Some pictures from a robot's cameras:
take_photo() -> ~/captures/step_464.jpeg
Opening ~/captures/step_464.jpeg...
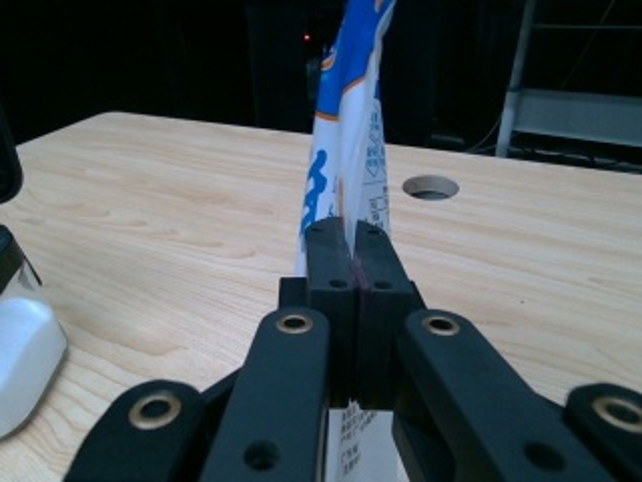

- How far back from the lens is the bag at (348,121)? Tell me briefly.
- Around 10.9 centimetres.
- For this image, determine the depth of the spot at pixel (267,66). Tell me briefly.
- Estimated at 148.1 centimetres.
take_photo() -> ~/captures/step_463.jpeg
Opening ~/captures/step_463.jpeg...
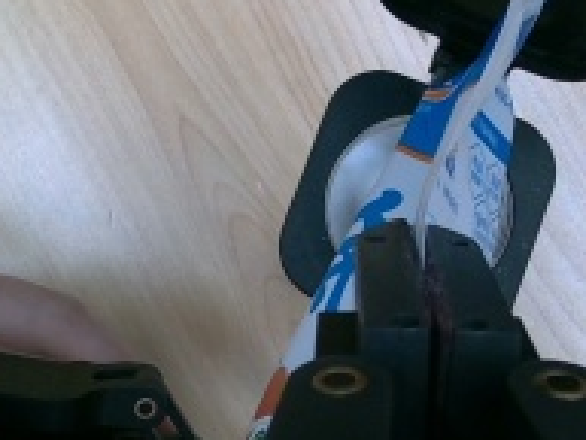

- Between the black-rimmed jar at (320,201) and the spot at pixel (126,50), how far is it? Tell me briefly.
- Around 13.6 centimetres.
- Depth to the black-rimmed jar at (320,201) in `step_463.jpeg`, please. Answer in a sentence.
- It's roughly 19.8 centimetres from the lens.
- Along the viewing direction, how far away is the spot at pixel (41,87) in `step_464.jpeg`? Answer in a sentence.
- It's 112.2 centimetres away.
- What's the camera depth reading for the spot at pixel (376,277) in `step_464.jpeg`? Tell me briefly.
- Around 8.3 centimetres.
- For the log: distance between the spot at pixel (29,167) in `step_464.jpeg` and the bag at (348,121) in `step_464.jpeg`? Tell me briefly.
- Somewhere around 54.1 centimetres.
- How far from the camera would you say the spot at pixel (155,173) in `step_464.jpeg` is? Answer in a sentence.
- That's 46.5 centimetres.
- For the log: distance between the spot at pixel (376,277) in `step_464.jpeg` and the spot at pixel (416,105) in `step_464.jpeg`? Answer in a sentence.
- It's about 156.5 centimetres.
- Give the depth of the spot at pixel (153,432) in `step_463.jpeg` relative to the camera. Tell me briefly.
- Somewhere near 15.3 centimetres.
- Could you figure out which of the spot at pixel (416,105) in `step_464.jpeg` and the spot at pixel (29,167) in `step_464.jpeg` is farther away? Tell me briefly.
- Farther: the spot at pixel (416,105) in `step_464.jpeg`
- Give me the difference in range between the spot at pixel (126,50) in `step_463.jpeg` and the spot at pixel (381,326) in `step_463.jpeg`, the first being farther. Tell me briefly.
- Close to 20.7 centimetres.
